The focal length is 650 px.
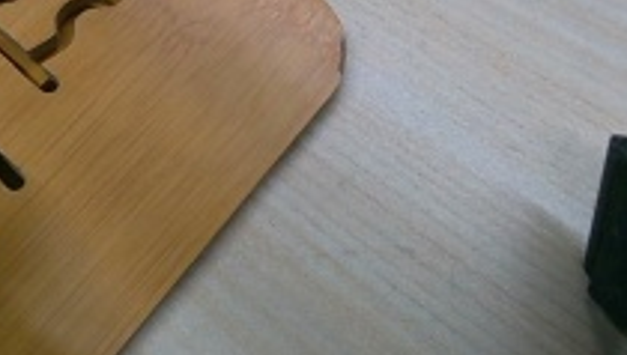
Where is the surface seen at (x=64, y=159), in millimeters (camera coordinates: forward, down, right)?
(97, -3, -39)

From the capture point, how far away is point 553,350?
3.91 inches

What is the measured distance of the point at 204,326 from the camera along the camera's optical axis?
0.320 ft

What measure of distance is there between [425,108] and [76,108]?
0.06m

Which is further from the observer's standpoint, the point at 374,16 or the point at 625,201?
the point at 374,16

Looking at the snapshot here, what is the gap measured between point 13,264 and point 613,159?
0.271 ft

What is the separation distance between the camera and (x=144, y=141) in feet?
0.33

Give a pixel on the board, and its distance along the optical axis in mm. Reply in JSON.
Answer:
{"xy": [82, 102], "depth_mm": 99}

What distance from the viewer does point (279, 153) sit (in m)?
0.10

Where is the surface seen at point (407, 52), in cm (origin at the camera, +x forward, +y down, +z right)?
(11.6, -2.2, 1.6)

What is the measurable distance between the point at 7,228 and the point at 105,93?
26 mm

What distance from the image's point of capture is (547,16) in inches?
4.71

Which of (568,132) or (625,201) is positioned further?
(568,132)

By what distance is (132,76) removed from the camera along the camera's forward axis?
102 millimetres

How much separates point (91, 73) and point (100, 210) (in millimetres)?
23

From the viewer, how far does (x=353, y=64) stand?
0.12 meters

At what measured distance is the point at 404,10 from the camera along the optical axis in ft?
0.39

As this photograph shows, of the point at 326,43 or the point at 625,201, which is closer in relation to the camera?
the point at 625,201
